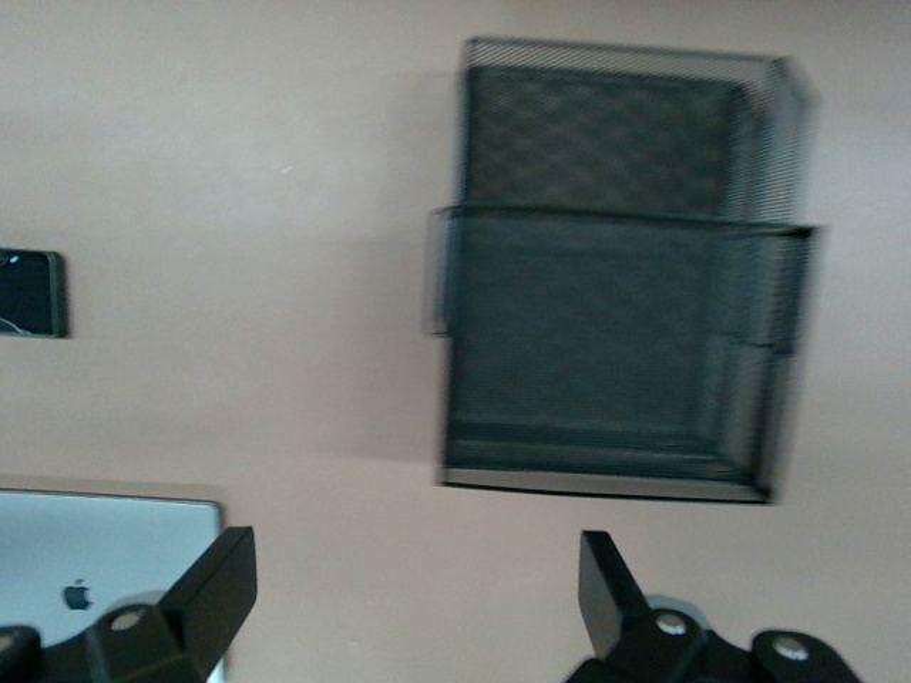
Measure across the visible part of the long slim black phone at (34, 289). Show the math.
Physical size: about 8.2 cm
Endpoints: (34, 251), (34, 335)
Size in pixels = 335 - 251 = 84 px
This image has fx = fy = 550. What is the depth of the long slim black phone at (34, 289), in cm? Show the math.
Depth = focal length * physical size / size in pixels = 550 * 8.2 / 84 = 53.7 cm
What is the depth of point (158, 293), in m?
0.531
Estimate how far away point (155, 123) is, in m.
0.505
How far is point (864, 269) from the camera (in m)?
0.514
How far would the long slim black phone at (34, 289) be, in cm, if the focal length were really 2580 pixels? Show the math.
Depth = focal length * physical size / size in pixels = 2580 * 8.2 / 84 = 251.9 cm
